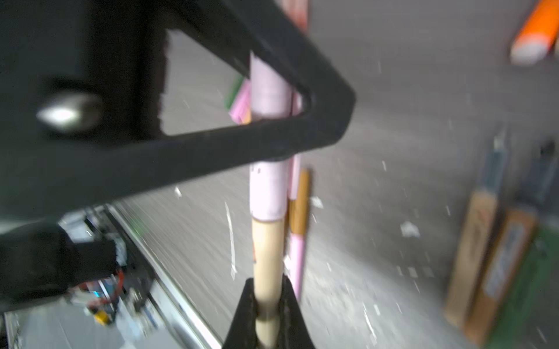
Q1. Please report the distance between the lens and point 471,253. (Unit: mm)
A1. Maybe 123 mm.

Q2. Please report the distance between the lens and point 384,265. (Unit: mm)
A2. Maybe 152 mm.

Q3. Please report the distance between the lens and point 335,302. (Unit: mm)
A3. Maybe 166 mm.

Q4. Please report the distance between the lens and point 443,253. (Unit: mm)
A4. Maybe 136 mm.

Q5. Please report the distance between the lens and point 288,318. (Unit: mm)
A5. Maybe 67 mm.

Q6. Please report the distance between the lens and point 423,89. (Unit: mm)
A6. Maybe 154 mm.

